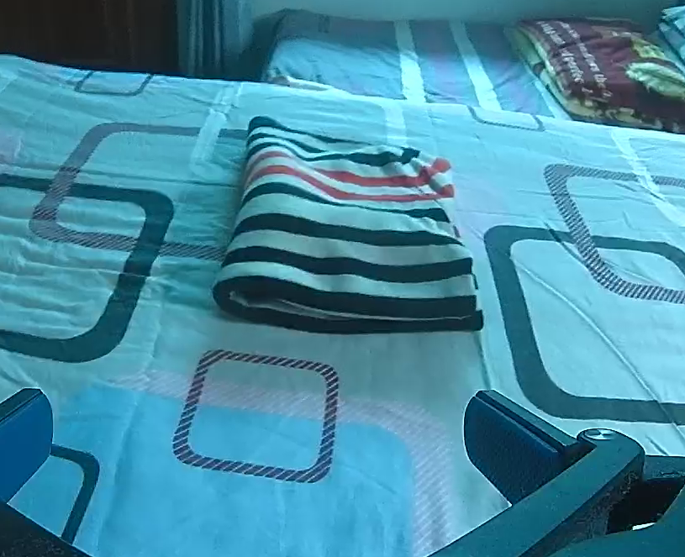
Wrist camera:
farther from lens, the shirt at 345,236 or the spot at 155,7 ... the spot at 155,7
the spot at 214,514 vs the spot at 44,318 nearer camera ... the spot at 214,514
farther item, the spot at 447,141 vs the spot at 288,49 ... the spot at 288,49
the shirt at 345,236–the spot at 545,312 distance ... 20 centimeters
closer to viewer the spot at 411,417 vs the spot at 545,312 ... the spot at 411,417
